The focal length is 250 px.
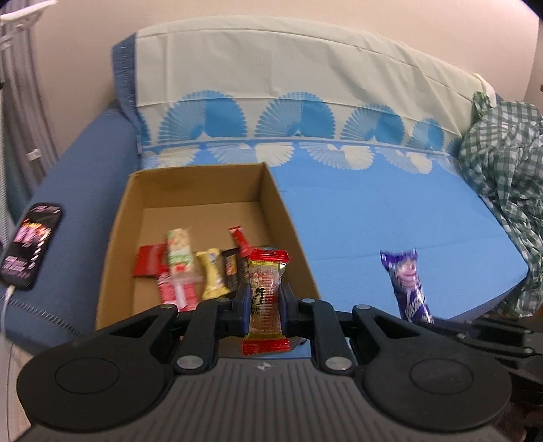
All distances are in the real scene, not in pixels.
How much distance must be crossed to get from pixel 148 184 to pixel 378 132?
802mm

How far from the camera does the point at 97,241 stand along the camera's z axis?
1.216 feet

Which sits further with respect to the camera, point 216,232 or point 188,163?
point 188,163

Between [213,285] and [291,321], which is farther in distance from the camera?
[213,285]

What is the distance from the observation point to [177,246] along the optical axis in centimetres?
42.9

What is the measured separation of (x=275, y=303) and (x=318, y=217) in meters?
0.487

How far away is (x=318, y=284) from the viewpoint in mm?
475

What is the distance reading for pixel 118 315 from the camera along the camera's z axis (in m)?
0.304

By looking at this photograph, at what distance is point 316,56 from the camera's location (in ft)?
2.127

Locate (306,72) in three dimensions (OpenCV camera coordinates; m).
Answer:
(0.128, -0.483, 0.677)

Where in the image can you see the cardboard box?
(292,234)

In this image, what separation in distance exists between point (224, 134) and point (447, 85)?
3.166ft

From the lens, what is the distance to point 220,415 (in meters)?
0.041

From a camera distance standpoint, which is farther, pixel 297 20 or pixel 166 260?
pixel 297 20

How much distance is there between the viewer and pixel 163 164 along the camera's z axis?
2.311ft

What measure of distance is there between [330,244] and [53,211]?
55.3 centimetres

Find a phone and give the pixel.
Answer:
(32, 244)

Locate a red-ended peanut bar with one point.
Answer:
(267, 296)

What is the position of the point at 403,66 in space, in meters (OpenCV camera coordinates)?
(0.510, -0.597, 0.692)

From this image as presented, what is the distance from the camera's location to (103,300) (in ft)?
0.886
